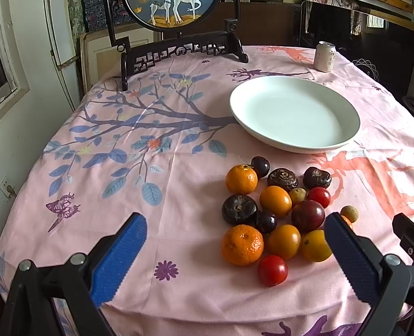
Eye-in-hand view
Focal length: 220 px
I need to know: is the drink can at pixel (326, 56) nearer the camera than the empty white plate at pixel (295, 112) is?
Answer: no
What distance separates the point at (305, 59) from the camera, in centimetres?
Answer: The camera is 62.7cm from the point at (305, 59).
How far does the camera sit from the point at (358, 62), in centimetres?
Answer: Depth: 103.7cm.
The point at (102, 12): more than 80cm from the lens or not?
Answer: yes
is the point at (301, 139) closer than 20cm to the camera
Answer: no
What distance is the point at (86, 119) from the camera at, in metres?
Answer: 0.453m.
